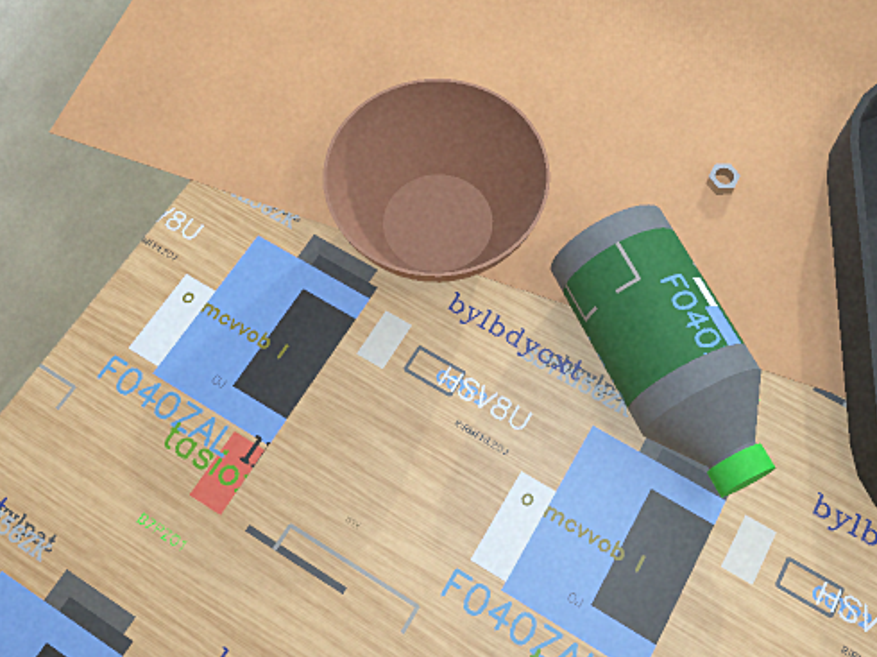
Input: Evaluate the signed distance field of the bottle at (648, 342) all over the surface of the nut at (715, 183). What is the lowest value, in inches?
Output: 2.2 inches
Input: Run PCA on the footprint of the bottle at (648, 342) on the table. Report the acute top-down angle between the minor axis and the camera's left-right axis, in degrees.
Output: 23 degrees
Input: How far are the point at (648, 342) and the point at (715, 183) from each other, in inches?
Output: 5.6 inches
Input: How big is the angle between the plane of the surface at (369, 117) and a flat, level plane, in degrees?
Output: 74 degrees
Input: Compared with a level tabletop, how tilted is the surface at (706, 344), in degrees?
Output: 10 degrees
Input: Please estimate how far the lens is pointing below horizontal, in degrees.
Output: 69 degrees
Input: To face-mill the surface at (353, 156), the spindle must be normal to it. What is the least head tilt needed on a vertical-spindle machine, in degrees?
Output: 67 degrees
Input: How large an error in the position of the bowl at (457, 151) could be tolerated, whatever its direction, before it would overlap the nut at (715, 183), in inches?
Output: 4.4 inches
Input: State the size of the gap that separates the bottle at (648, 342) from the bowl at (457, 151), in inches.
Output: 0.7 inches
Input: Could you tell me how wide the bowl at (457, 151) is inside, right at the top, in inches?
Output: 4.6 inches
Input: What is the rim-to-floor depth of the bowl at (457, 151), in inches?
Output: 2.3 inches
